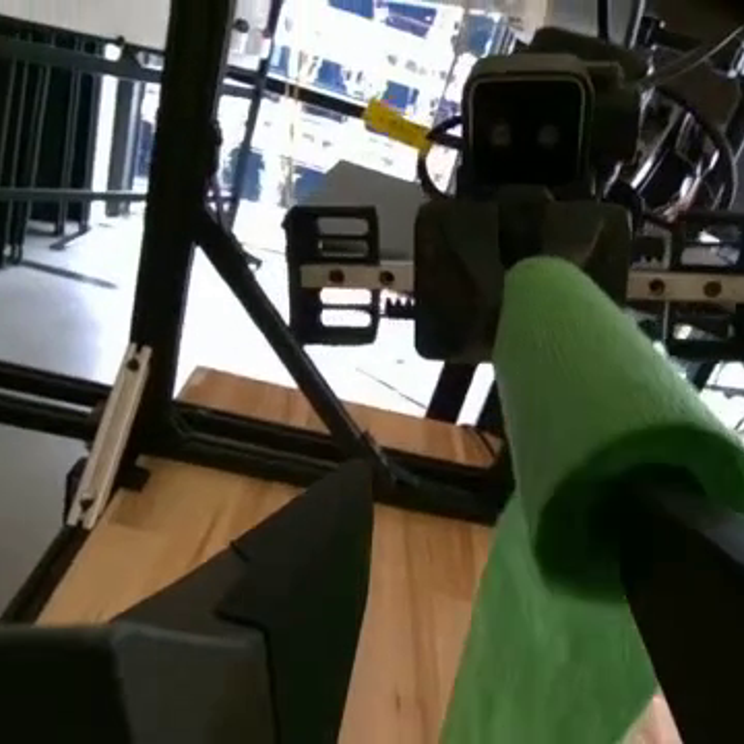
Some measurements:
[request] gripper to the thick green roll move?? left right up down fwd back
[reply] Right 1.5 cm, up 1.4 cm, back 0.4 cm
